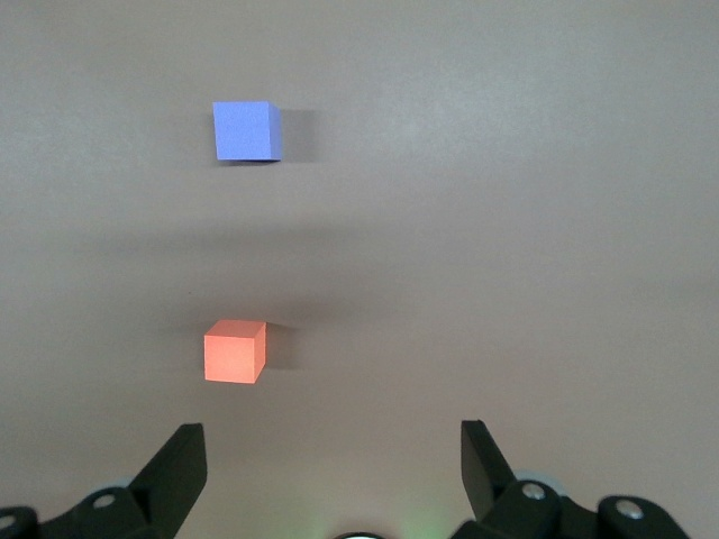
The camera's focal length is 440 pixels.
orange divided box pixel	Not in view.
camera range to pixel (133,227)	555 millimeters.
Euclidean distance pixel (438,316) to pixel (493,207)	157 millimeters.
